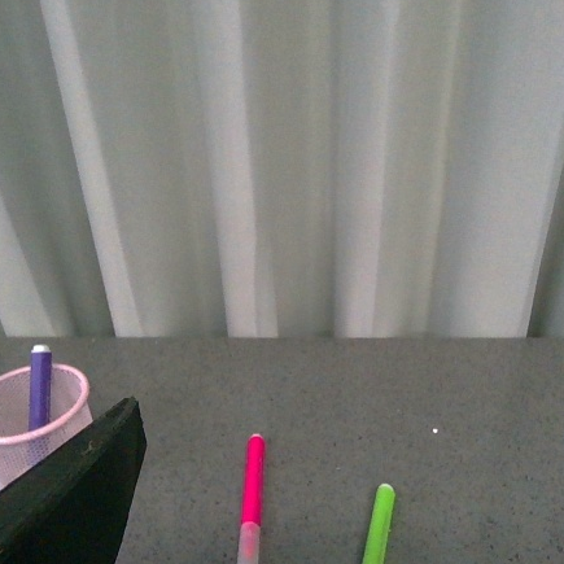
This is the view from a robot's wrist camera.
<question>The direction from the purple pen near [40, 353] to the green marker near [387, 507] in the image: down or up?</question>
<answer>Down</answer>
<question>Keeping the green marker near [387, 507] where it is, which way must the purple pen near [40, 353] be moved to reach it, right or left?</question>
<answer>Right</answer>
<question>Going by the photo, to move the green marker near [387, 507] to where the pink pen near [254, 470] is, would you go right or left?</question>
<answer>Left</answer>
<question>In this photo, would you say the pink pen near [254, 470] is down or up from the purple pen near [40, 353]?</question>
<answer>Down</answer>
